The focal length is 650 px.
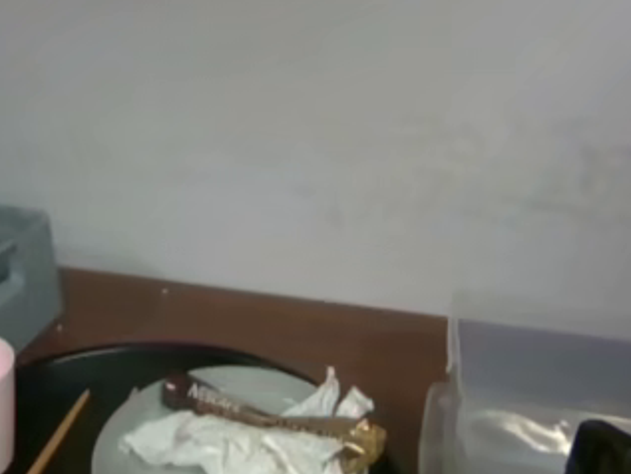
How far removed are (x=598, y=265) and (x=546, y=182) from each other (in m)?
0.098

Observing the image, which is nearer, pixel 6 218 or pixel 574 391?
pixel 574 391

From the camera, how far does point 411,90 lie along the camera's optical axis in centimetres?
60.7

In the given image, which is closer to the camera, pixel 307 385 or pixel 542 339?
pixel 307 385

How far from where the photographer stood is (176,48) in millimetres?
622

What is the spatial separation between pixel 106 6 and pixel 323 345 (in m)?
0.394

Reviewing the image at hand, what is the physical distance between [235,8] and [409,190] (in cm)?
24.1

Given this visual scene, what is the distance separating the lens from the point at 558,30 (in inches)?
22.52

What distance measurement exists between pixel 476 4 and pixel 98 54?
36.7 centimetres

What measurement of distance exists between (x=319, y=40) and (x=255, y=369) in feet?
1.001

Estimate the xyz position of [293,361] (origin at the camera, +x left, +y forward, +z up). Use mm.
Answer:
(21, 595, -113)

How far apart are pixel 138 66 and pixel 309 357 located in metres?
0.333

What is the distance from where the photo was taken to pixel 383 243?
0.667 meters

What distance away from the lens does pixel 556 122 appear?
23.65 inches

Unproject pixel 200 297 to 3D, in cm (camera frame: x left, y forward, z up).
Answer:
(12.5, 68.6, -6.5)

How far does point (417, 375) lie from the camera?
23.25 inches

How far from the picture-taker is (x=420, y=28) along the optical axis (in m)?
0.586

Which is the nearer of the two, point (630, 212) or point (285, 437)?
point (285, 437)

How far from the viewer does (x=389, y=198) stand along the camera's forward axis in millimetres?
649

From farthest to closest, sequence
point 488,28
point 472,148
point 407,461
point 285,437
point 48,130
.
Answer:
point 48,130
point 472,148
point 488,28
point 407,461
point 285,437

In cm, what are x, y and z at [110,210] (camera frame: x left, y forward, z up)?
(22.8, 69.8, 3.0)

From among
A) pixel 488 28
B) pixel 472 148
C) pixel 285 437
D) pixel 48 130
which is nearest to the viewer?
pixel 285 437

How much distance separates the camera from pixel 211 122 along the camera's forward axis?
25.39 inches
